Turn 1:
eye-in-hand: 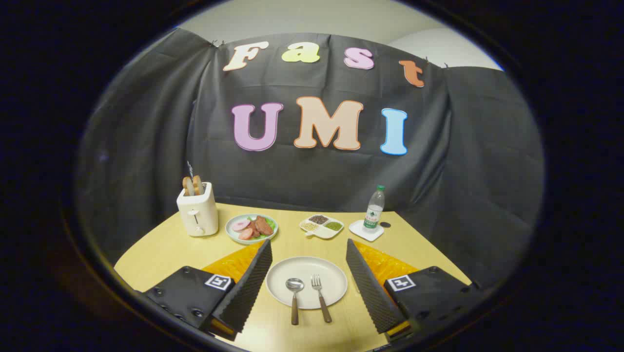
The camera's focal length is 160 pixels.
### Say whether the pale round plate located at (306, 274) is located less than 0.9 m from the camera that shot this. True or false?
true

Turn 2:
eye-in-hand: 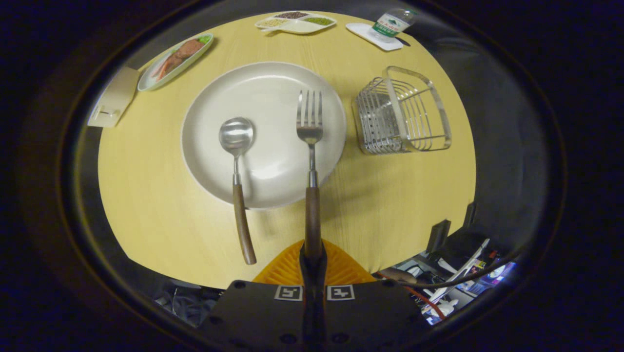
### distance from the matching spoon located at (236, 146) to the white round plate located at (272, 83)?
0.116 m

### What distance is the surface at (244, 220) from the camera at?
0.152 m

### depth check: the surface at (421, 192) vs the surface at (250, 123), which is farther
the surface at (421, 192)

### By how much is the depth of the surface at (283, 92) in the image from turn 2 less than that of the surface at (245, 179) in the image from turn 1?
0.657 m

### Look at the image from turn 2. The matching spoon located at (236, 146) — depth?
0.178 m

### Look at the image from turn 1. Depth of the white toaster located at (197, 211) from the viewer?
0.436 m

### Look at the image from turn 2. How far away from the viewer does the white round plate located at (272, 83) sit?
0.179 m

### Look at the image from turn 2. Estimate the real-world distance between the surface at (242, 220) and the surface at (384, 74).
0.219 m

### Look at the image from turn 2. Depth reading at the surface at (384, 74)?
0.106 m

